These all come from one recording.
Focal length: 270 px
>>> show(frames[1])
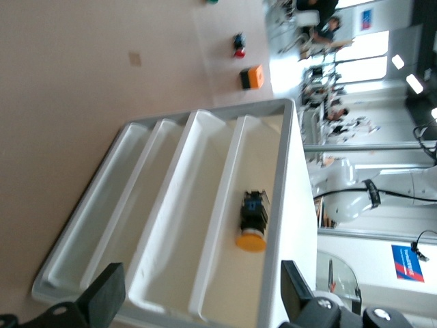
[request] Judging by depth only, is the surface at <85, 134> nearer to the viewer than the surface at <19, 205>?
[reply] no
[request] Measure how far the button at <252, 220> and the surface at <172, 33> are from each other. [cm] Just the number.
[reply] 47.8
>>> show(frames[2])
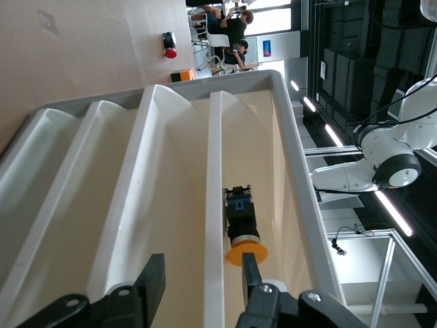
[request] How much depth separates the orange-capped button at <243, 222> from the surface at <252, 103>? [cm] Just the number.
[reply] 6.0
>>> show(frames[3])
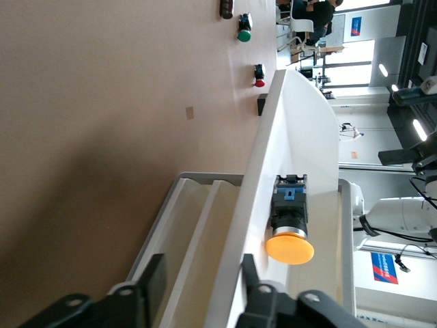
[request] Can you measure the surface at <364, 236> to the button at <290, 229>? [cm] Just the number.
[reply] 73.7
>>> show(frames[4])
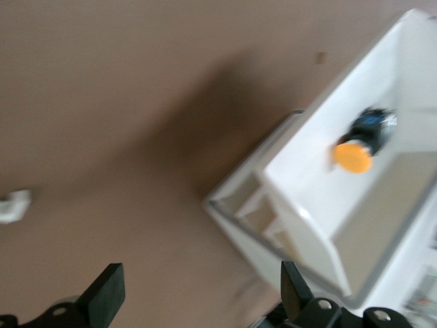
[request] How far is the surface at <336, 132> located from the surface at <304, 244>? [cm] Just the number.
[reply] 13.4
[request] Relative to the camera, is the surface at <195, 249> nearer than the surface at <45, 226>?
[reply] no
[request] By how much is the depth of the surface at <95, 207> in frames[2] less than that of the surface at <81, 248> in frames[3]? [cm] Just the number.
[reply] 5.4
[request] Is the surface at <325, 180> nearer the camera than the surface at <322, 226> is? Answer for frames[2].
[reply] no
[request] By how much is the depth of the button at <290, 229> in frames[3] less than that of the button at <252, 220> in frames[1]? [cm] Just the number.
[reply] 8.8
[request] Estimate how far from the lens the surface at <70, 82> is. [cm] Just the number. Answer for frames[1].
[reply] 36.6
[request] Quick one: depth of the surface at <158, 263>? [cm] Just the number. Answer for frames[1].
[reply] 28.8
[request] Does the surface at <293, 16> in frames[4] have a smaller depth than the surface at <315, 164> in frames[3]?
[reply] no
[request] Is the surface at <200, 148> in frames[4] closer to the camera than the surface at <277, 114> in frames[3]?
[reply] no
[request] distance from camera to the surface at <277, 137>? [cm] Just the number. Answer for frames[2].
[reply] 25.4
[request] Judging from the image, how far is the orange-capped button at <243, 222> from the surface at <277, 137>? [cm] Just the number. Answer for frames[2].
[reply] 8.8
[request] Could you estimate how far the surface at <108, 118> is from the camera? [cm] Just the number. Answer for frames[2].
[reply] 29.3
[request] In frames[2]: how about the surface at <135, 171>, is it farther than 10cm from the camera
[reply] yes
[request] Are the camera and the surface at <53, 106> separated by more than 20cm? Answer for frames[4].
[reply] yes
